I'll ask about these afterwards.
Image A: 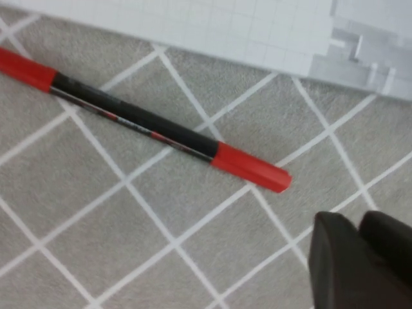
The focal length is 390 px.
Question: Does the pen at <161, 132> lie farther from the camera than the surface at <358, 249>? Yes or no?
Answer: yes

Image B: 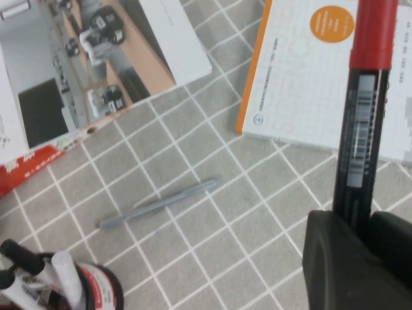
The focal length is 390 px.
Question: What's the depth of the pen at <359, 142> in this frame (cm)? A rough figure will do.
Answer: 10 centimeters

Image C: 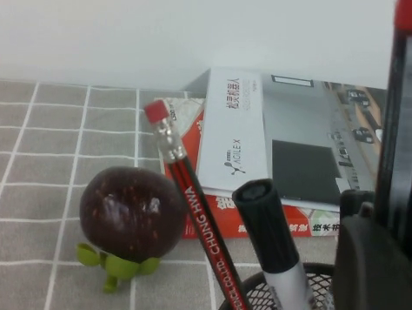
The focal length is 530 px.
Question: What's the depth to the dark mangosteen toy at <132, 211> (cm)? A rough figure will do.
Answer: 30 centimeters

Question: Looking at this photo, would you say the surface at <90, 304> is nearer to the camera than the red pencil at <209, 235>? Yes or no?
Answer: no

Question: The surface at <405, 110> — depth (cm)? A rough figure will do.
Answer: 10 centimeters

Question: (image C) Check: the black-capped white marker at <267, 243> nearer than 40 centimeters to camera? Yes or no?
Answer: yes

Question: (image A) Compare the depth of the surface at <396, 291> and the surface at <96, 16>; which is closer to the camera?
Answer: the surface at <396, 291>

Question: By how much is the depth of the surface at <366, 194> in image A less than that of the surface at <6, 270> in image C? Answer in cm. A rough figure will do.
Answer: 12 centimeters

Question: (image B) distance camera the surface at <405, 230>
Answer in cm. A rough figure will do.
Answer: 10 centimeters

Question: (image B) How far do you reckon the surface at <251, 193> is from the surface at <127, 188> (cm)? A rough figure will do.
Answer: 14 centimeters

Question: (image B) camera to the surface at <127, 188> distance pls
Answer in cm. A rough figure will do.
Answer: 45 centimeters

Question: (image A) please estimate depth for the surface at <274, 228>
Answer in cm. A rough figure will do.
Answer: 20 centimeters

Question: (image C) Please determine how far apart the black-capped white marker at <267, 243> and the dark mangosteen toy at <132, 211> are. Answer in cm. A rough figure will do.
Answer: 13 centimeters

